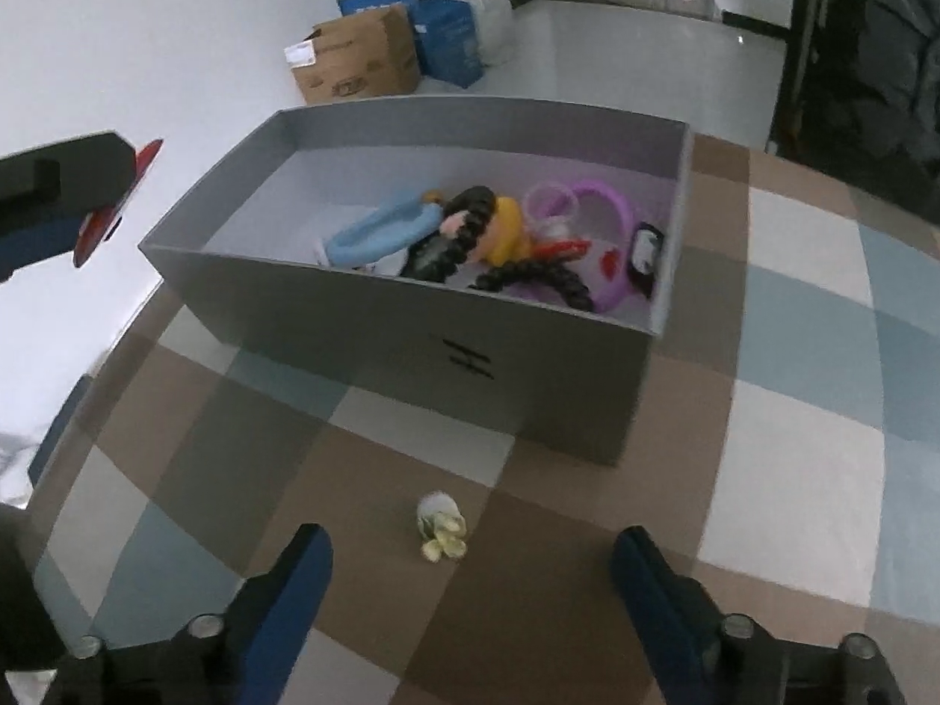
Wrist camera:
1. Find the real distance, not the image one, between the box @ (388, 331) and the small pale flower ornament @ (442, 527). Answer in cm. Return JSON.
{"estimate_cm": 5.5}
2. Set the gripper width for the small pale flower ornament: how wide is it in cm? Return JSON.
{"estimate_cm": 1.4}
